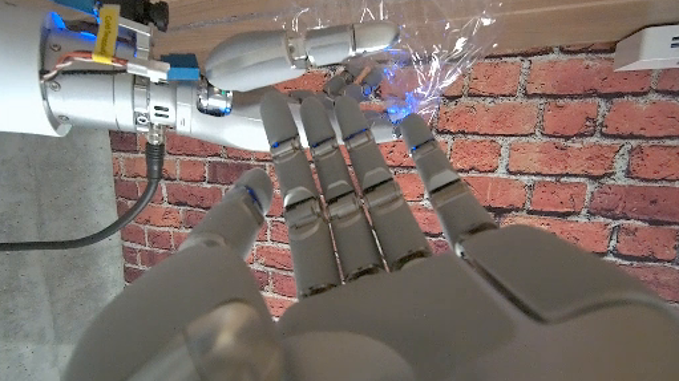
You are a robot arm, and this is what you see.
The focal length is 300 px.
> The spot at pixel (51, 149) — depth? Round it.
81 centimeters.
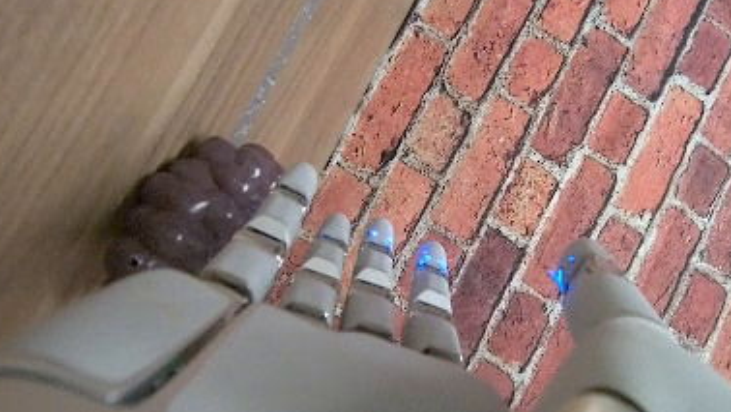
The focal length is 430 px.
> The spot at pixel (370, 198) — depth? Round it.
55 centimeters.
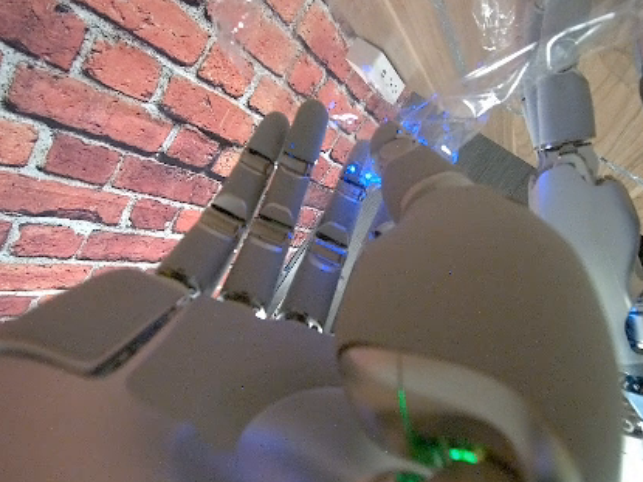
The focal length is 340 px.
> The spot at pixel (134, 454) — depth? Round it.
5 centimeters.
